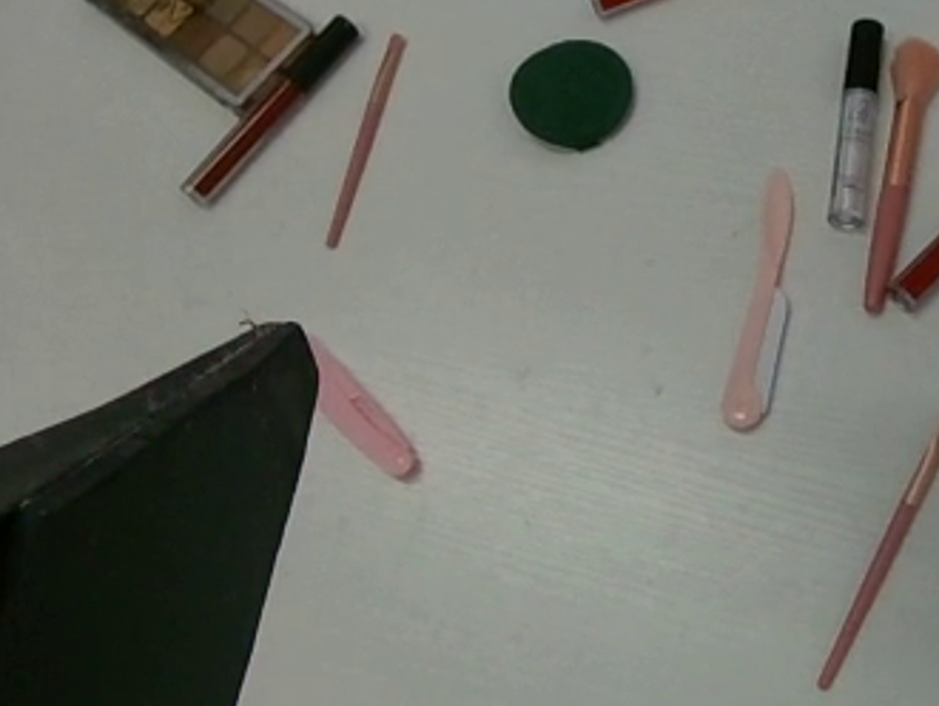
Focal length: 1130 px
To drag a selection box from the center of the thin pink stick at [892, 550] to the center of the dark-green compact in top-origin pixel coordinates, would the y displacement be positive or negative?

negative

If your gaze crosses the photo side to side and lands on the brown palette earlier than the thin pink stick at [892, 550], which edge is it heading toward, right or left?

right

Tapping the dark-green compact on its left side as the camera sees it: will that move the dark-green compact away from the brown palette?

yes

In a Cartesian frame with y pointing up over the image, would subtracting the y of the thin pink stick at [892, 550] from the y of the dark-red stick at [274, 103] give a negative or positive number?

positive

Seen from the reverse side of a transparent slide of this photo, which side of the dark-green compact is the dark-red stick at [274, 103] on: right or left?

right

